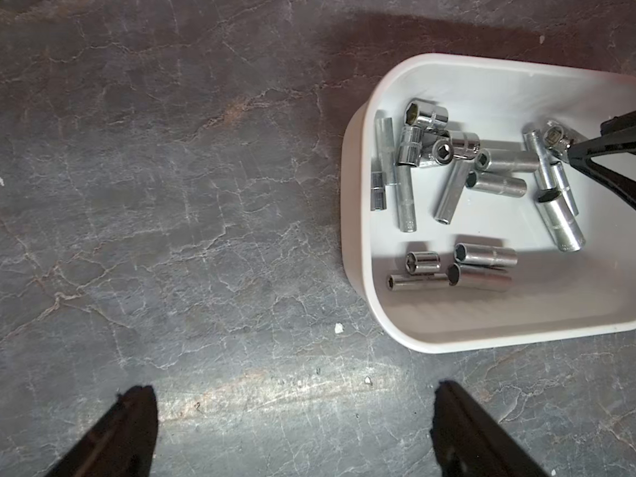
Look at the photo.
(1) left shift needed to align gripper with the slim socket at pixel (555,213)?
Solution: No
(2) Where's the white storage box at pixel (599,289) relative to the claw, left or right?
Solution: Right
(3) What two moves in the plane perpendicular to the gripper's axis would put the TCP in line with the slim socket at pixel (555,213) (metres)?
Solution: Right by 0.21 metres, then down by 0.06 metres
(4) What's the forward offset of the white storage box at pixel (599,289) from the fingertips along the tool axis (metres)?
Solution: 0.17 metres
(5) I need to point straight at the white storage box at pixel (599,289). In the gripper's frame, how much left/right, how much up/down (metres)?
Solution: Right by 0.25 metres, then down by 0.11 metres
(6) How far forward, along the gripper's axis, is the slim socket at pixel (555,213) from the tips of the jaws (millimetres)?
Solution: 200 millimetres
